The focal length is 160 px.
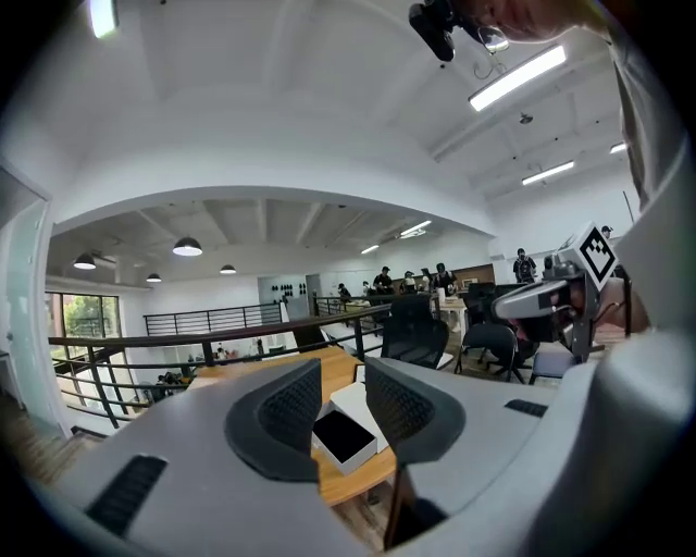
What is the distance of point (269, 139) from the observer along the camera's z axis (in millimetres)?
1210

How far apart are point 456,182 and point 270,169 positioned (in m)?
3.42

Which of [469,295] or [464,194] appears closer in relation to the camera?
[469,295]

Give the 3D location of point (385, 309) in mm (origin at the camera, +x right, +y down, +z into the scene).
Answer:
(398, 305, 1592)

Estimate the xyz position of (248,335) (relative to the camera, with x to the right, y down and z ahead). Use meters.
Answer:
(-0.708, 0.414, 1.062)

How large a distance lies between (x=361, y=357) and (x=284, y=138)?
2271mm

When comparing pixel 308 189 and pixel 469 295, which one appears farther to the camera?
pixel 469 295

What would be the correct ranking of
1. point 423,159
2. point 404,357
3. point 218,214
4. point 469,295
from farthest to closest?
point 218,214 → point 423,159 → point 469,295 → point 404,357

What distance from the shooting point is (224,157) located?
1021 mm

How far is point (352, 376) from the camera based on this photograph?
2.472ft

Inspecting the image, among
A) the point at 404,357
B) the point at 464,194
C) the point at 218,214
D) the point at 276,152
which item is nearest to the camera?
the point at 404,357

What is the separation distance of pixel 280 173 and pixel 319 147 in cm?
58.4

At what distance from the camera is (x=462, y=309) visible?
2.08 meters

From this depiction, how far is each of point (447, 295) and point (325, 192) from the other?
3.12 meters

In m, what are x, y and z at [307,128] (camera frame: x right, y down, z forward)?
(-0.419, -1.649, 1.402)

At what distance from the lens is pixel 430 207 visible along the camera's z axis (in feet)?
6.83

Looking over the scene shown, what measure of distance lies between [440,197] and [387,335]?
243.6 centimetres

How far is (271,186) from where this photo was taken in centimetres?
117.5

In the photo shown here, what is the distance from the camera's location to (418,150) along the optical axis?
2224mm

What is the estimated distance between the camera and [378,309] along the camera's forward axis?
1.57m

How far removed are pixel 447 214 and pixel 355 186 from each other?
1.70 metres

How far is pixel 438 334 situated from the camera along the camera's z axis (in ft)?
2.50
